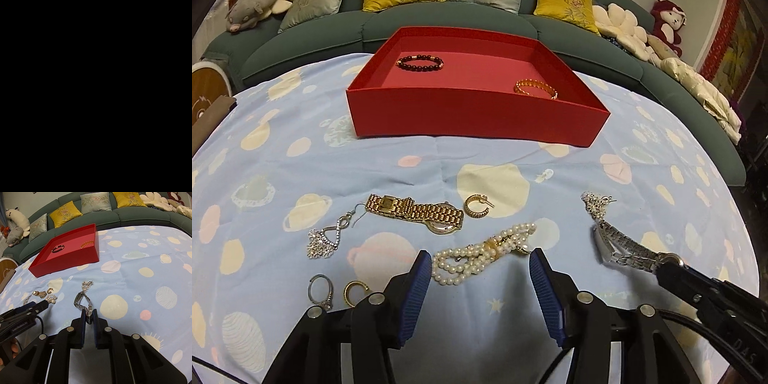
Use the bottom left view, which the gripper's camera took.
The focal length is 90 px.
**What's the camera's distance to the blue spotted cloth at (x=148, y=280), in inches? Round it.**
6

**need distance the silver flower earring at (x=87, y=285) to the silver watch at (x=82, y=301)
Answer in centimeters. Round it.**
4

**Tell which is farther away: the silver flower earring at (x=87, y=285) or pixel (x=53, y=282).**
pixel (x=53, y=282)

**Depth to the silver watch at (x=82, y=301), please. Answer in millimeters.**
173

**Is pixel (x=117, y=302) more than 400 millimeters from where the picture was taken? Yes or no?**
No.

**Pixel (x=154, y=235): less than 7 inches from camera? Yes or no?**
No.

